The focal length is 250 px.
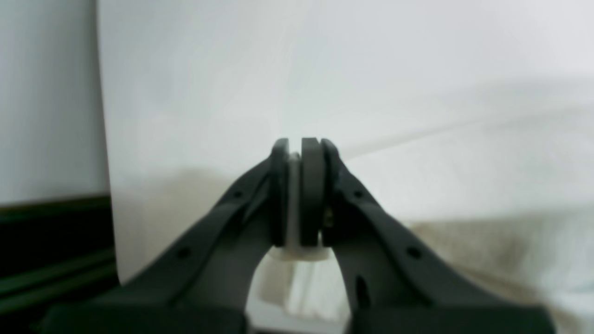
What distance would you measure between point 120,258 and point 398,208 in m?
0.30

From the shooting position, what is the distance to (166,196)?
0.859 feet

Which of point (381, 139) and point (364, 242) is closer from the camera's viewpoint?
point (364, 242)

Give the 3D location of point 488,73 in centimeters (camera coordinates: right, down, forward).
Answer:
(11.6, -6.0, 15.5)

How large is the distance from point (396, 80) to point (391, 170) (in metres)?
0.06

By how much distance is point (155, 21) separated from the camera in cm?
26.1

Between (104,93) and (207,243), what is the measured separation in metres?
0.33

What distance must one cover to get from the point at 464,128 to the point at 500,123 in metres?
0.02

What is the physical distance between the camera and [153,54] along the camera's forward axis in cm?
26.3

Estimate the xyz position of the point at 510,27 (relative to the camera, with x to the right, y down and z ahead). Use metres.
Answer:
(0.127, -0.087, 0.151)

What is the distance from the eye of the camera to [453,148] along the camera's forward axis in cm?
16.4

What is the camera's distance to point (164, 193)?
26.3 cm

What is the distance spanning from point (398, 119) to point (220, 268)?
0.15m

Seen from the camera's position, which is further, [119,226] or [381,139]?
[119,226]

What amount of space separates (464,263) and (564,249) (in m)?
0.05

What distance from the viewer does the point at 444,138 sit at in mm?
166

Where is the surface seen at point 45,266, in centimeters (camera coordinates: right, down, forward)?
(-84.3, 31.8, 81.1)

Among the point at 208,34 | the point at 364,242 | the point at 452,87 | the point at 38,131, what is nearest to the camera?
the point at 364,242

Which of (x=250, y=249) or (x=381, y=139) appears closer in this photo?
(x=250, y=249)

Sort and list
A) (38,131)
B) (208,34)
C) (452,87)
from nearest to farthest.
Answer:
(452,87) → (208,34) → (38,131)

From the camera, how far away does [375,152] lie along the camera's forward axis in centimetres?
18.2

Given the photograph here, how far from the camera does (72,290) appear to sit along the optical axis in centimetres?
82.3

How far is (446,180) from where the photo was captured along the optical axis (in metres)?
0.17
